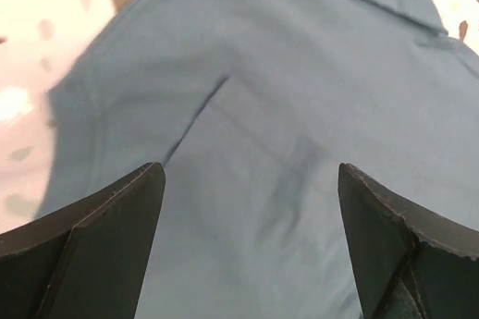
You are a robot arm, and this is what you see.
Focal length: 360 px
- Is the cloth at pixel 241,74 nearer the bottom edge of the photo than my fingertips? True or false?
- false
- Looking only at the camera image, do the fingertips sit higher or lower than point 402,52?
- lower
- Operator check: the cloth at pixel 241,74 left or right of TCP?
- left
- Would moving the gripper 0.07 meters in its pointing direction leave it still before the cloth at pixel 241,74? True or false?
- true
